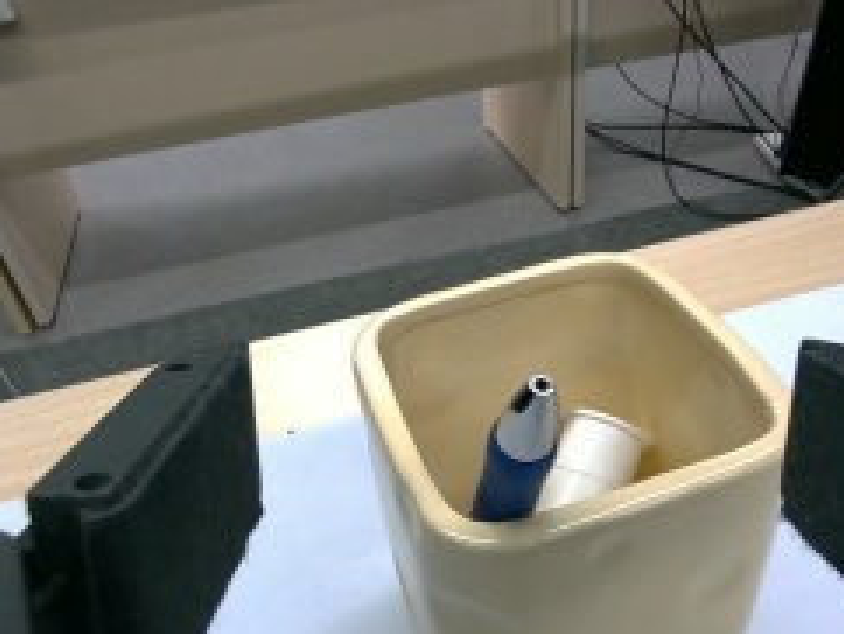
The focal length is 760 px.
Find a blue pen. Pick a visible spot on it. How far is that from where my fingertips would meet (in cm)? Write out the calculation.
Where the fingertips would meet: pixel (522, 384), depth ~ 11.4 cm
Blue pen: pixel (523, 436), depth ~ 12.3 cm
Forward = object depth - fingertip depth = 12.3 - 11.4 = 0.9 cm
Right of the fingertips ~ 0.1 cm
Down from the fingertips ~ 0.9 cm
Total distance = sqrt(forward**2 + right**2 + down**2) = sqrt(0.9**2 + 0.1**2 + 0.9**2) = 1.3 cm
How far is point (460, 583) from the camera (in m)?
0.14
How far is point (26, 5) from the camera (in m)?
1.27
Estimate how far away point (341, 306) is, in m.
1.59
